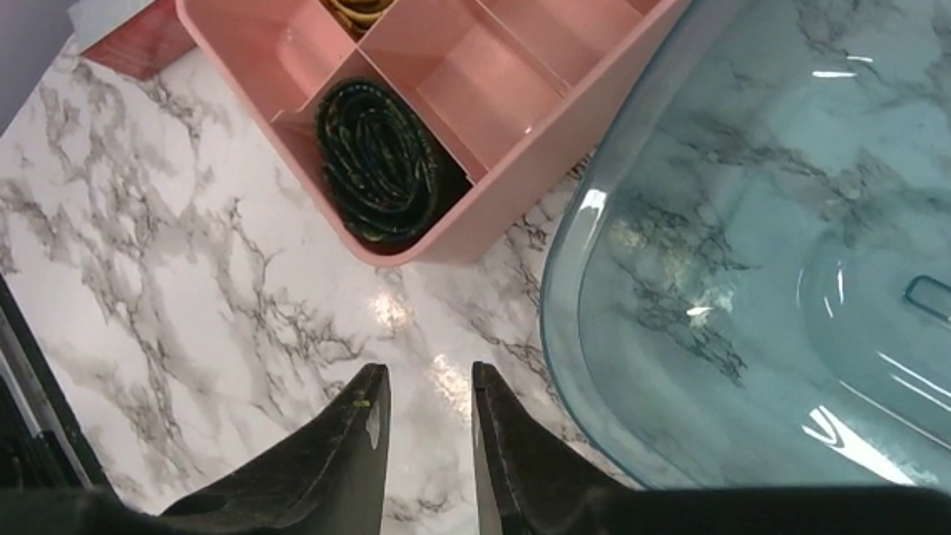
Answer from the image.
(1) Distance from the fabric at (393,181) to the pink tray at (520,39)? Reply in plain English.
Solution: Somewhere around 4.5 inches.
(2) What gripper opening do I need for the fabric at (393,181)? Reply in plain English.
Solution: Maybe 2.3 inches.
(3) Tell me the distance from the camera to the pink tray. Reply in plain English.
Solution: The camera is 14.7 inches from the pink tray.
